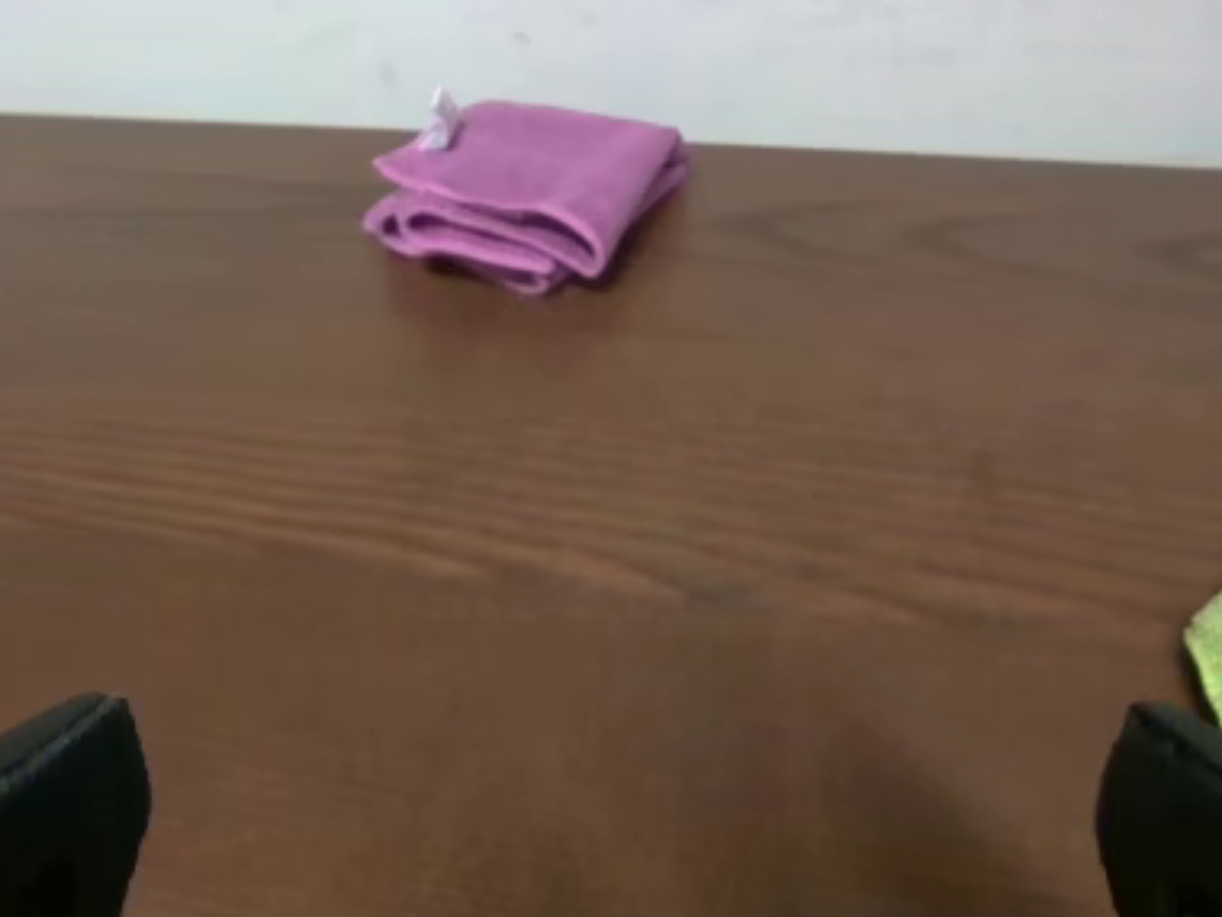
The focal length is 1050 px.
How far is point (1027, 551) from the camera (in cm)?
33.5
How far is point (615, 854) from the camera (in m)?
0.255
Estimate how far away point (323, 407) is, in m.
0.407
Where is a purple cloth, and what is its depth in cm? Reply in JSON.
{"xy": [519, 204], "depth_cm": 45.2}
